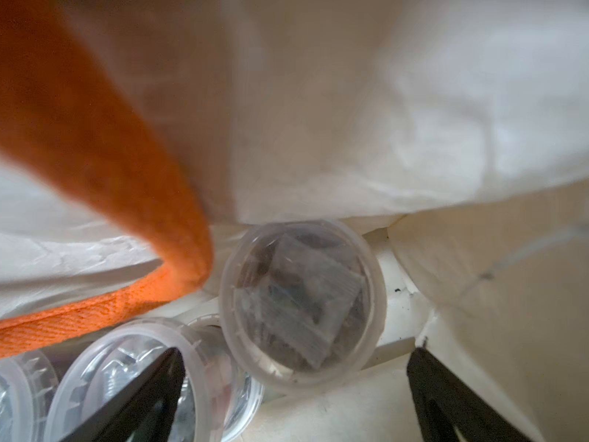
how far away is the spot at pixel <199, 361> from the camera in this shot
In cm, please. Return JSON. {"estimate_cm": 10.1}
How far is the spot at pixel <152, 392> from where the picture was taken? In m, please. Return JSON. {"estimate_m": 0.077}
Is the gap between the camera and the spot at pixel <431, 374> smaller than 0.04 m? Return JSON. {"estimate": false}
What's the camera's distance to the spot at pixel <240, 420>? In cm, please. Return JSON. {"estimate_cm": 14.8}
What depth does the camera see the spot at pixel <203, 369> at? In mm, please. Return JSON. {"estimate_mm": 100}
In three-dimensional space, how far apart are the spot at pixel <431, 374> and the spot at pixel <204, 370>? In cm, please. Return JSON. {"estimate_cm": 8.4}
